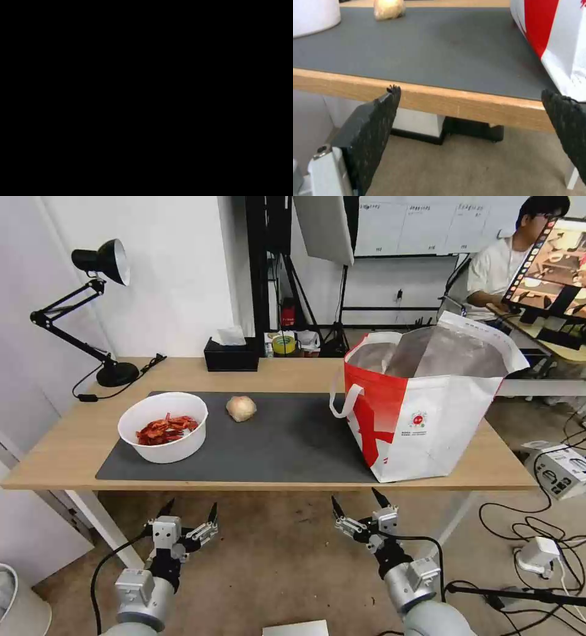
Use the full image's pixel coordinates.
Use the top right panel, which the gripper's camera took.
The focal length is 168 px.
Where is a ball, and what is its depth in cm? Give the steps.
Position in the image: (389, 3)
Edge pixels: (373, 4), (404, 2)
Span in pixels = √((404 − 373)² + (4 − 2)²) = 31 px
Real span ≈ 8.3 cm
Depth = focal length × real span ÷ span in pixels = 168 × 8.3 ÷ 31 = 45.0 cm
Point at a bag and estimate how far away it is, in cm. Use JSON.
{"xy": [566, 20], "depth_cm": 16.2}
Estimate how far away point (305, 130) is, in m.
1.143
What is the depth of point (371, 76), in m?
0.247
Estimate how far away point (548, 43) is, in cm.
18.6
